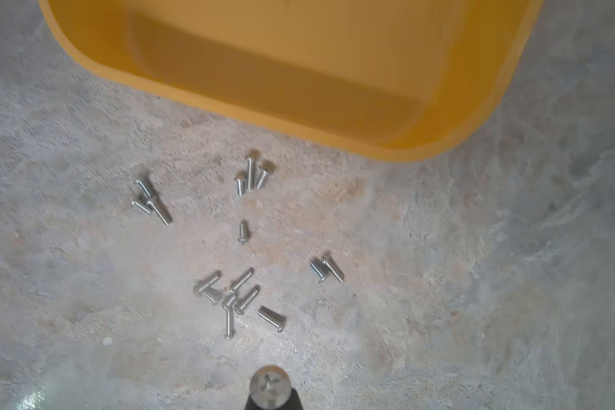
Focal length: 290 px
* **width (the single screw):** 12mm
